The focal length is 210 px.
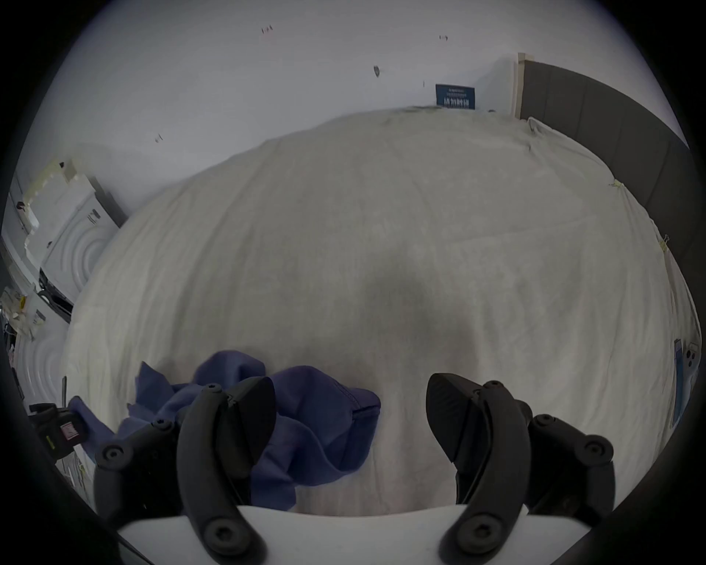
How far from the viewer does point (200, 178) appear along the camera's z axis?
0.567 m

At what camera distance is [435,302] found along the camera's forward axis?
16.0 centimetres

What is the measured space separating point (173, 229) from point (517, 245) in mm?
603

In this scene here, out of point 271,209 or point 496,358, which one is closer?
point 496,358

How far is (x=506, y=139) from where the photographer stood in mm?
324

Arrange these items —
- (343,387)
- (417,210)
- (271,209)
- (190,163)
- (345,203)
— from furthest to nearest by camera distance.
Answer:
(190,163), (271,209), (345,203), (417,210), (343,387)

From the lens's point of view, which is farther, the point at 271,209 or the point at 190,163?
the point at 190,163

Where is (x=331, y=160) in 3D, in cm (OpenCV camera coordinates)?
(-4.2, -23.0, 34.7)

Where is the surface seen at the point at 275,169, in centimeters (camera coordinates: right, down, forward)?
(-16.5, -24.2, 38.3)

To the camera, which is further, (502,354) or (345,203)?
(345,203)

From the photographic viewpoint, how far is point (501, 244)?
0.178 m

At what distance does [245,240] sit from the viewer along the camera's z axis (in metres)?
0.248

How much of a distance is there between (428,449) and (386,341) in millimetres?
86

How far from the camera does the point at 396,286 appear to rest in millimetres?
174

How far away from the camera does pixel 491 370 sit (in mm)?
123

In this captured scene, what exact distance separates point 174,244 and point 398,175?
1.374ft

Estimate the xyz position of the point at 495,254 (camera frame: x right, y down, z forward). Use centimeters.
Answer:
(13.9, -2.8, 17.3)

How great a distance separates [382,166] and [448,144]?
16.9 cm

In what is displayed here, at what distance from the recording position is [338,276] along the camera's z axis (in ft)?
0.623

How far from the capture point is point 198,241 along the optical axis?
0.279 m

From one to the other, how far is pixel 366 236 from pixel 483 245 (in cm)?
12.1

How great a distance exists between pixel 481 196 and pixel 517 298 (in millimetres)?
149

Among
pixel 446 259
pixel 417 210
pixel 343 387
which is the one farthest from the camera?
pixel 417 210
